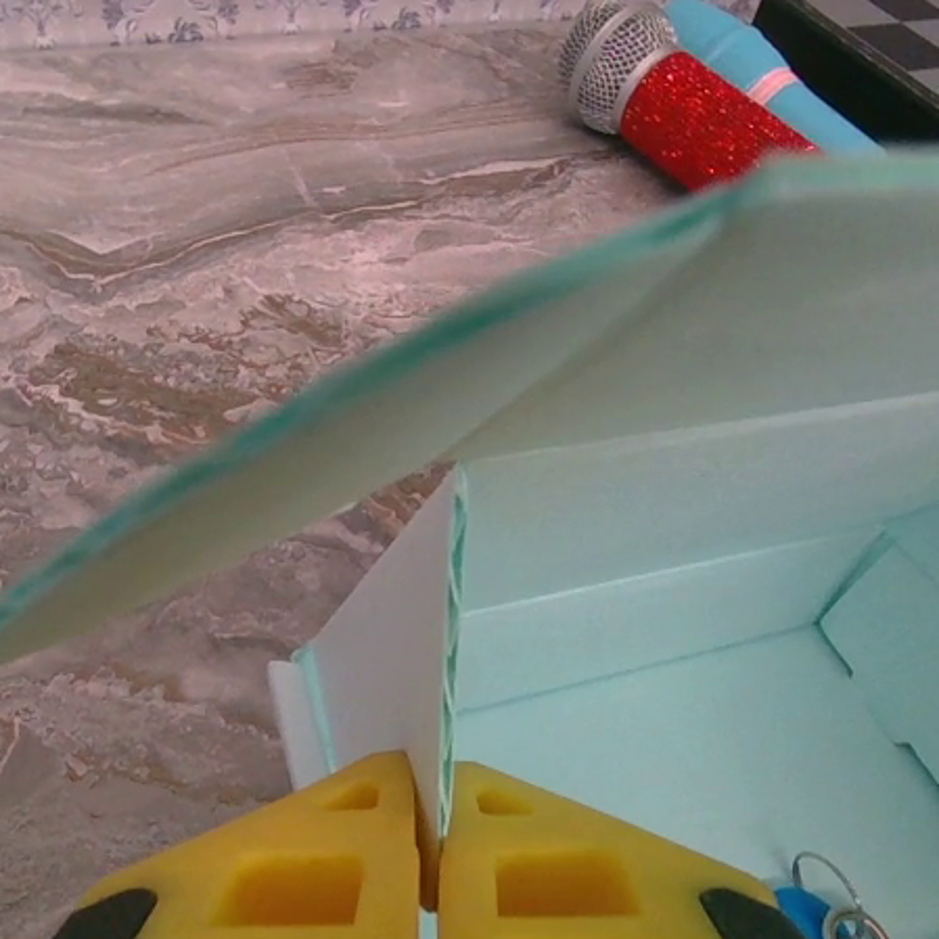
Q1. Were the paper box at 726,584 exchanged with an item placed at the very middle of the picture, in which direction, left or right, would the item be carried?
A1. Right.

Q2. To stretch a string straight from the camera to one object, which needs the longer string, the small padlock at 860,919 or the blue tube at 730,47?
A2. The blue tube.

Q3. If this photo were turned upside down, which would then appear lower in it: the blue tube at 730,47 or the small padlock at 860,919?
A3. The blue tube.

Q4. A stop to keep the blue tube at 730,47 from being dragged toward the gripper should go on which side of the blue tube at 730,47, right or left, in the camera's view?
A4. Left.

